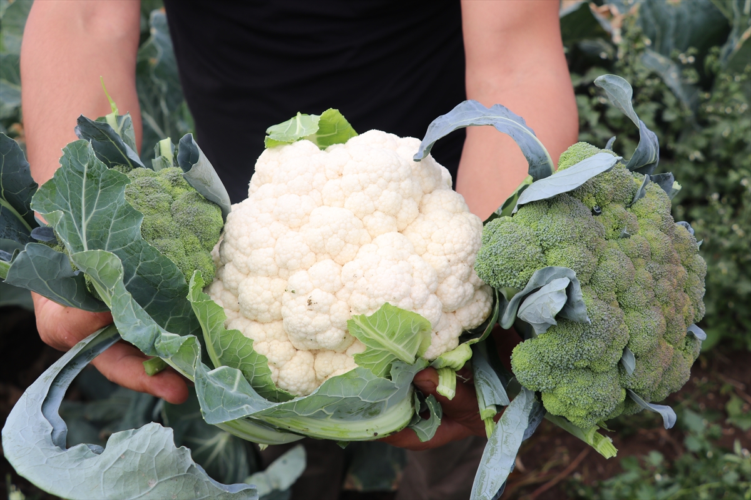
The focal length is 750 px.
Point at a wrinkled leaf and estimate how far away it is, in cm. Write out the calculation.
Position in the image: (112, 232)
Opposite edges: (60, 160), (194, 330)
Apparent size = sqrt((194 - 60)**2 + (330 - 160)**2) = 216 px
True size ~ 15.0 cm
Depth = focal length * true size / apparent size = 750 * 15.0 / 216 = 52.1 cm
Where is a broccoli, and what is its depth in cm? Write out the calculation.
Position in the image: (614, 290)
Opposite edges: (581, 142), (623, 412)
Apparent size = sqrt((623 - 581)**2 + (412 - 142)**2) = 273 px
True size ~ 19.6 cm
Depth = focal length * true size / apparent size = 750 * 19.6 / 273 = 53.8 cm
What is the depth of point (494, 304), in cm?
60.4
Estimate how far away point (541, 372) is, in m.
0.533
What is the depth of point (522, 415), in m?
0.552
